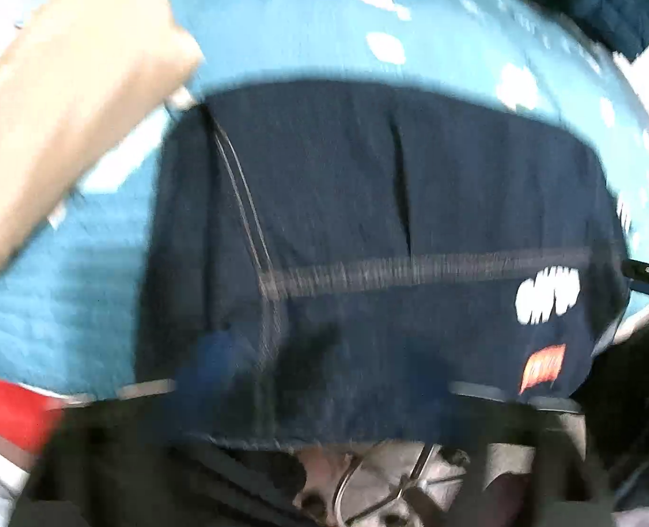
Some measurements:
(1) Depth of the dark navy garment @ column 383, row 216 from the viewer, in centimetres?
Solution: Roughly 18.5 cm from the viewpoint.
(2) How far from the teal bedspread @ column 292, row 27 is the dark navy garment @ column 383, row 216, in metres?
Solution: I'd say 0.243 m.
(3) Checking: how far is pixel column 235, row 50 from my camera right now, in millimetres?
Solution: Its depth is about 215 mm.
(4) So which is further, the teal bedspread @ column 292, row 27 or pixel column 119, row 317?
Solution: I think the teal bedspread @ column 292, row 27.
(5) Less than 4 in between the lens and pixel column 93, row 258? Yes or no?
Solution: No.
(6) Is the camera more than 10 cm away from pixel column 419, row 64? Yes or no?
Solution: Yes.
